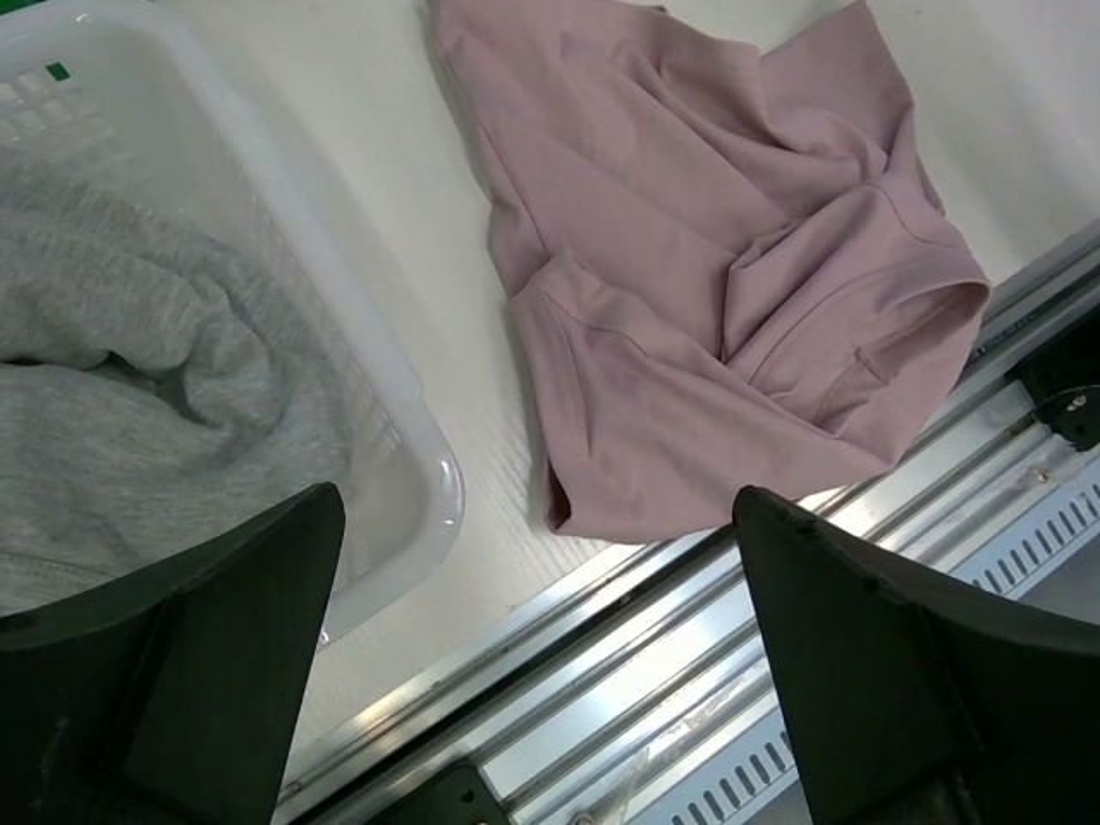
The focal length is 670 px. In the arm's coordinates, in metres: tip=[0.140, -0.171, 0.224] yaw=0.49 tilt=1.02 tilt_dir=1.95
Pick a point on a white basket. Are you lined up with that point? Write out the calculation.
White basket: pixel (112, 93)
Going straight down, the gripper lands at: (476, 511)
Gap right in the picture: about -0.164 m
Gap up in the picture: about 0.171 m
Picture right, in the arm's axes = (cos(yaw), sin(yaw)) = (cos(0.49), sin(0.49)) = (0.882, 0.471)
Picture up, in the arm's axes = (-sin(yaw), cos(yaw)) = (-0.471, 0.882)
Move = gap right * picture right + gap up * picture up = -0.164 * (0.882, 0.471) + 0.171 * (-0.471, 0.882) = (-0.225, 0.074) m
Goal = tip + move = (0.140, -0.171) + (-0.225, 0.074) = (-0.085, -0.097) m
Distance to move = sqrt((-0.225)^2 + 0.074^2) = 0.237 m
Lined up (within 0.02 m)? 0.237 >= 0.02, so no
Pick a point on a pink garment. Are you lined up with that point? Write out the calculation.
Pink garment: pixel (746, 291)
Going straight down, the gripper lands at: (476, 511)
Gap right in the picture: about 0.145 m
Gap up in the picture: about 0.122 m
Picture right, in the arm's axes = (cos(yaw), sin(yaw)) = (cos(0.49), sin(0.49)) = (0.882, 0.471)
Picture up, in the arm's axes = (-sin(yaw), cos(yaw)) = (-0.471, 0.882)
Move = gap right * picture right + gap up * picture up = 0.145 * (0.882, 0.471) + 0.122 * (-0.471, 0.882) = (0.070, 0.176) m
Goal = tip + move = (0.140, -0.171) + (0.070, 0.176) = (0.210, 0.005) m
Distance to move = sqrt(0.070^2 + 0.176^2) = 0.189 m
Lined up (within 0.02 m)? 0.189 >= 0.02, so no
